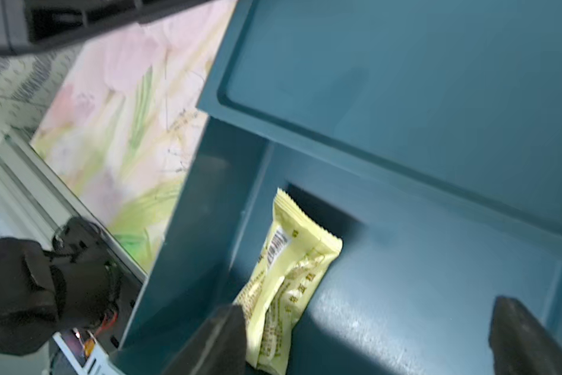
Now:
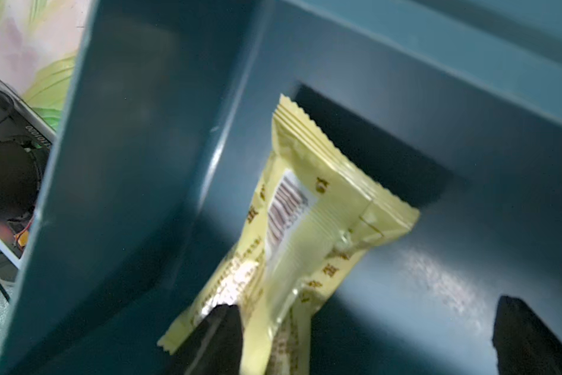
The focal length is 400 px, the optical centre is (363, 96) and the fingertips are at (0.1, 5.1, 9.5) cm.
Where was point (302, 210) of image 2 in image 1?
[284, 245]
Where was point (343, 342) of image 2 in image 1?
[307, 336]
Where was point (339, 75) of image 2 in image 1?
[307, 178]
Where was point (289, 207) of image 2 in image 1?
[277, 244]
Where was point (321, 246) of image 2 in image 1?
[292, 265]
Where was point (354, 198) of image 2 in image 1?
[311, 239]
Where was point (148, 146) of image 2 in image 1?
[208, 223]
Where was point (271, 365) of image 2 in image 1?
[264, 340]
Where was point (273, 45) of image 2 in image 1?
[274, 165]
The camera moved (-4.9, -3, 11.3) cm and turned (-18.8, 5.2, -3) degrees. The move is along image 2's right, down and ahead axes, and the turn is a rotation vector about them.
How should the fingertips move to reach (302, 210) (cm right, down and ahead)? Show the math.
Same point in image 1: (284, 245)
Lens distortion: small, but non-square pixels can throw off triangulation
Estimated depth ≈ 11.2 cm
Right of the camera ≈ -1.7 cm
Down from the camera ≈ 3.0 cm
Offset = (right, down, depth) - fingertips = (-1.7, 3.0, 11.2) - (0.1, 5.1, 9.5) = (-1.8, -2.1, 1.7) cm
Between the fingers? no
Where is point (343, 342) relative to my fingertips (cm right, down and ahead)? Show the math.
Same point in image 1: (307, 336)
Lens distortion: small
With the camera's turn undone = (307, 336) rotated by (18.8, -5.2, 3) degrees = (270, 181)
Disparity in y = 181 - 342 = -161 px
Pixels from centre = 181 - 96 = 85 px
Depth = (focal length × move down - pixels from centre × move ahead) / disparity = (400 × (-3) - 85 × 11.3) / (-161) = (-1200 - 960.5) / (-161) = -2160.5 / (-161) = 13.4 cm
Right of the camera ≈ -0.7 cm
Down from the camera ≈ 7.7 cm
Offset = (right, down, depth) - fingertips = (-0.7, 7.7, 13.4) - (0.1, 5.1, 9.5) = (-0.8, 2.6, 3.9) cm
Between the fingers? no
